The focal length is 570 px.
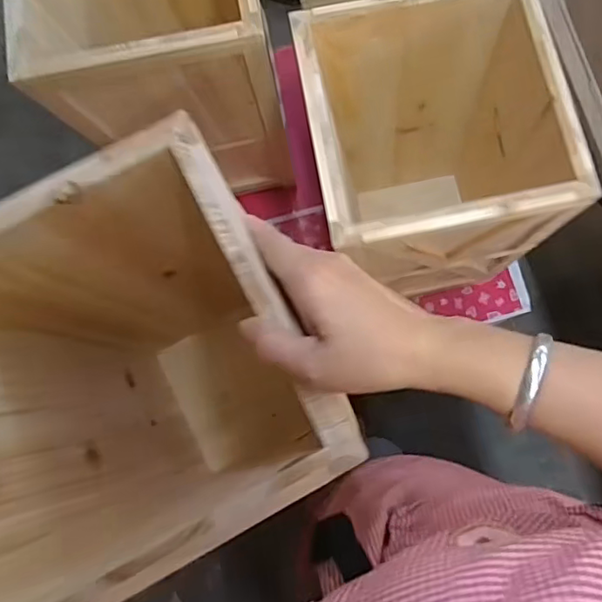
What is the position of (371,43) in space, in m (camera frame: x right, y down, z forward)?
(0.079, -0.282, 0.604)

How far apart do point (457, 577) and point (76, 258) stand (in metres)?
0.380

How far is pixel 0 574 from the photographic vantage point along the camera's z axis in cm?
41.1

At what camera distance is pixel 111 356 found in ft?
2.226

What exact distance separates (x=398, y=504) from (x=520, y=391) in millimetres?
288

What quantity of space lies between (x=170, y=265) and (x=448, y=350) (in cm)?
33.9

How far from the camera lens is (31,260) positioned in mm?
464

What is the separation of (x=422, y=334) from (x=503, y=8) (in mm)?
456

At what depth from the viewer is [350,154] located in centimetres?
80.3

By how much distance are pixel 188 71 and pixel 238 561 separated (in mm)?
1042

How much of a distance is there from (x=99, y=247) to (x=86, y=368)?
0.195 metres

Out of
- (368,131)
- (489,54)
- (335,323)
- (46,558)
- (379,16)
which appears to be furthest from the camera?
(368,131)

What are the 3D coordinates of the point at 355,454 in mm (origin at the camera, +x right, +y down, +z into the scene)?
(35, 92, 355)

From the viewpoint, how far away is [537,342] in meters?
0.319

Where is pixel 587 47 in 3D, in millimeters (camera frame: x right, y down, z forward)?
(377, -333, 690)

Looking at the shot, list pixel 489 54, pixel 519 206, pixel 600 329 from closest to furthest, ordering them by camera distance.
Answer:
pixel 519 206 → pixel 489 54 → pixel 600 329

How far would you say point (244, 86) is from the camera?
2.278 ft

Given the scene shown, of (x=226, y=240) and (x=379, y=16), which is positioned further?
(x=379, y=16)

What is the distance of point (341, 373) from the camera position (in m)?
0.334

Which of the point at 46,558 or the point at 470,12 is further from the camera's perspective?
the point at 470,12

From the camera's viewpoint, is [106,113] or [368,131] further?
[368,131]

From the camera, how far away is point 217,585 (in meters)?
1.296

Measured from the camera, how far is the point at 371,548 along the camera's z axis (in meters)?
0.488
